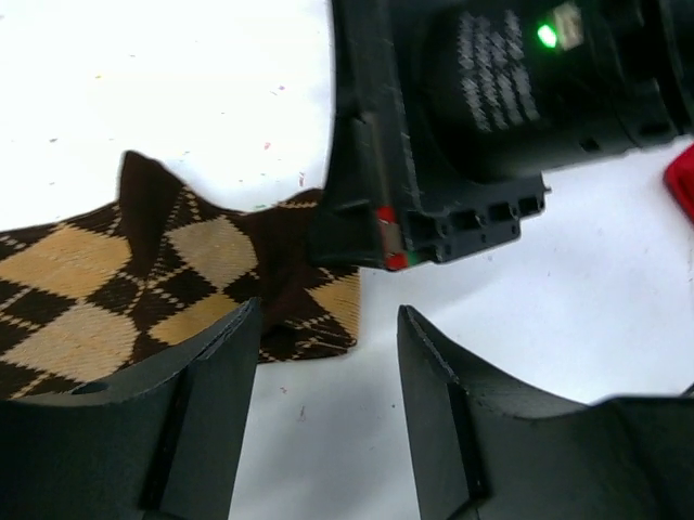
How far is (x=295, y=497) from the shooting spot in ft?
0.63

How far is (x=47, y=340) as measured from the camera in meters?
0.18

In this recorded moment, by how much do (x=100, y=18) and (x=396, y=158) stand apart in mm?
216

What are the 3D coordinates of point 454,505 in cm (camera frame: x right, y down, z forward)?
(1.9, 4.3, 7.4)

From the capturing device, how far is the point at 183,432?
8.1 cm

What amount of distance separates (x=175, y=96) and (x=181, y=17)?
2.19 inches

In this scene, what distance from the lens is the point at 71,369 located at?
6.97 inches

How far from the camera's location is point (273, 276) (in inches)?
8.24

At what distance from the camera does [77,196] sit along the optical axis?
0.20 m

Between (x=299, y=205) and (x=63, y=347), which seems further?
(x=299, y=205)

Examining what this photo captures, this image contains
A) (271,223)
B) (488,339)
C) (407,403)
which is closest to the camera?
(407,403)

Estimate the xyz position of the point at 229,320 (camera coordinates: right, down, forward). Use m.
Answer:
(-0.034, 0.017, 0.123)

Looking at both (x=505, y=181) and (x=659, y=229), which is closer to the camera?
(x=505, y=181)

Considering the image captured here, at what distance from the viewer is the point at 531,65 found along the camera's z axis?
0.09m

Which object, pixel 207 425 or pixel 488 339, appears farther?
pixel 488 339

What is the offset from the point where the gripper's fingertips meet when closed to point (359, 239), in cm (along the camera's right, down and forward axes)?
(1.2, -2.7, 2.7)

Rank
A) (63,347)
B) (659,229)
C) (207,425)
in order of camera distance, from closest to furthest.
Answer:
(207,425), (63,347), (659,229)

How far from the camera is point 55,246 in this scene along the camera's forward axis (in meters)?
0.19

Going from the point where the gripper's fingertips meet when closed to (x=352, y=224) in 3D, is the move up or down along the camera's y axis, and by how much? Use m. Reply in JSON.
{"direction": "up", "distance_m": 0.034}

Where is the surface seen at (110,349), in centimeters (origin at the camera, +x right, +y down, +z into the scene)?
(-10.2, 3.8, 18.3)

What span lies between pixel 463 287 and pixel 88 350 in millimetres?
195

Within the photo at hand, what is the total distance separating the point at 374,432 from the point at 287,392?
0.159 feet

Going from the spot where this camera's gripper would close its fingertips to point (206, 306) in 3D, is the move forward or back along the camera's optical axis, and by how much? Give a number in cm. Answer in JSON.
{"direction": "forward", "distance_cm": 4.7}

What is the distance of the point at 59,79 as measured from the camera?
0.21 metres

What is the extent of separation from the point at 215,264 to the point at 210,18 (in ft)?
0.52

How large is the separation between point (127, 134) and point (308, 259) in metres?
0.12

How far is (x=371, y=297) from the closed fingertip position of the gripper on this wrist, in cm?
8.5
